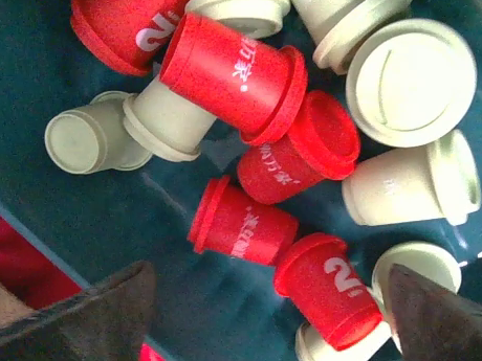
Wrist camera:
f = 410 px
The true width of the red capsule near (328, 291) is 0.029 metres.
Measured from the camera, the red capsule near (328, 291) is 0.163 metres away.
